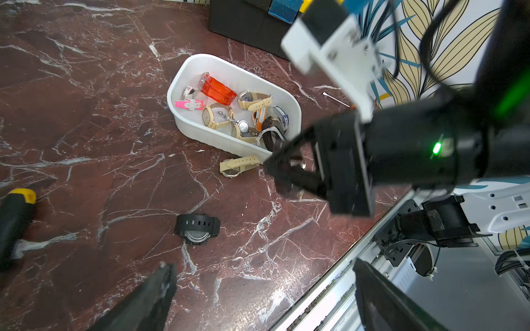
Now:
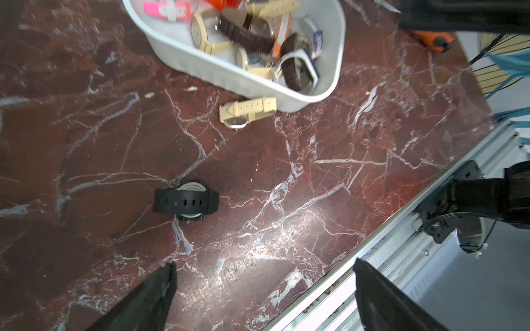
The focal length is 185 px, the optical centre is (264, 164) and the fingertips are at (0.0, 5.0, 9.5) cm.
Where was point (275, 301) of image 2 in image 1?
[263, 317]
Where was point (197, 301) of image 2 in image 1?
[198, 316]
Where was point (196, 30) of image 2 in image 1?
[206, 115]
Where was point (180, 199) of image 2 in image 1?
[196, 220]
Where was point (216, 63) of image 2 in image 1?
[218, 134]
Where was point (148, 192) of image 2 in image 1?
[165, 223]
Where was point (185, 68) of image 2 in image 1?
[198, 138]
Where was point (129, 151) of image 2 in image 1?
[154, 193]
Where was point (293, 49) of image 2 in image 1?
[270, 126]
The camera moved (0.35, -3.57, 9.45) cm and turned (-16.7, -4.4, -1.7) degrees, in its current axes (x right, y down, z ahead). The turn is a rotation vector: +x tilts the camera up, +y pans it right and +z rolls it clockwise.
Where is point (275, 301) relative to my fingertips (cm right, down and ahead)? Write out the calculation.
Same point in image 1: (263, 317)
Lens distortion: small
Corrected for the turn = (263, 317) rotated by (16.7, 4.4, 1.7) degrees = (273, 242)
Shift in y = 242 − 301 = -59 px
Pixels from centre = 242 − 164 = 78 px
Depth = (focal length × move down − pixels from centre × move ahead) / shift = (185 × (-3.57) − 78 × 9.45) / (-59) = (-660.45 − 737.1) / (-59) = -1397.55 / (-59) = 23.7 cm
Right of the camera ≈ 1.4 cm
Down from the camera ≈ 16.4 cm
Offset = (right, down, depth) − fingertips = (1.4, 16.4, 23.7) − (0.0, 5.0, 9.5) = (1.4, 11.4, 14.2) cm
Is that point where the fingertips would close? no
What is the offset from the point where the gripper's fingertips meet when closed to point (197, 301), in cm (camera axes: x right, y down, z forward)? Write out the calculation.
Same point in image 1: (198, 316)
Lens distortion: small
Corrected for the turn = (198, 316) rotated by (16.7, 4.4, 1.7) degrees = (220, 238)
Shift in y = 238 − 301 = -63 px
Pixels from centre = 238 − 164 = 74 px
Depth = (focal length × move down − pixels from centre × move ahead) / shift = (185 × (-3.57) − 74 × 9.45) / (-63) = (-660.45 − 699.3) / (-63) = -1359.75 / (-63) = 21.6 cm
Right of the camera ≈ -7.8 cm
Down from the camera ≈ 15.0 cm
Offset = (right, down, depth) − fingertips = (-7.8, 15.0, 21.6) − (0.0, 5.0, 9.5) = (-7.8, 10.0, 12.1) cm
Is that point where the fingertips would close? no
